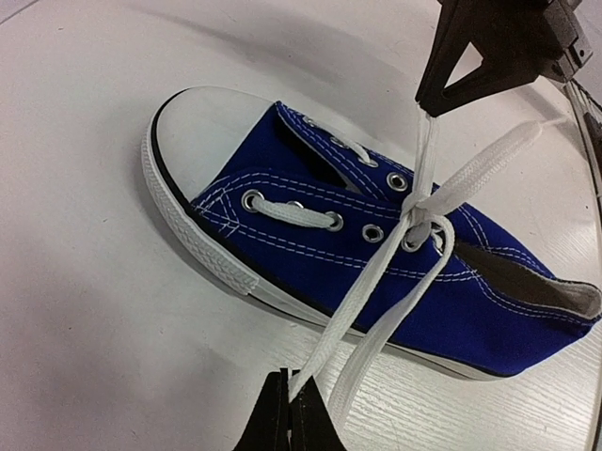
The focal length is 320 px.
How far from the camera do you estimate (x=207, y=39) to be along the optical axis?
23.0 centimetres

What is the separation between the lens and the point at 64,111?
6.78 inches

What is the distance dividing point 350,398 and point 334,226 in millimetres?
82

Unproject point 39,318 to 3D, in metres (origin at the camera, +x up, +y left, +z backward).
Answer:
(-0.049, 0.125, -0.119)

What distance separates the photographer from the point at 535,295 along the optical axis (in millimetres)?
124

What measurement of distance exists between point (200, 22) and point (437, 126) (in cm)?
22.5

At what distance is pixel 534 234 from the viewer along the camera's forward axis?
218 mm

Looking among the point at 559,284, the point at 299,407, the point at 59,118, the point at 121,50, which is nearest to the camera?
the point at 299,407

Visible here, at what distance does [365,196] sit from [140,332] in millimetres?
117

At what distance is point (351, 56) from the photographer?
25.9 centimetres

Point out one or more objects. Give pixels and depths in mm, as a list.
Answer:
- knot (419, 211): 118 mm

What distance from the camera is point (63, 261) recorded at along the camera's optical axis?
0.134 meters

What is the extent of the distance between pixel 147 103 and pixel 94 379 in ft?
0.548

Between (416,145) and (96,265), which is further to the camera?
(416,145)

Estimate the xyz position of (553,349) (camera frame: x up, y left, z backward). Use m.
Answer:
(-0.067, -0.134, -0.117)

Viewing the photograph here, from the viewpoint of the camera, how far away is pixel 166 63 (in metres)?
0.209

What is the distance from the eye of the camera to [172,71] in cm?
20.6

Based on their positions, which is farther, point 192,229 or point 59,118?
point 59,118
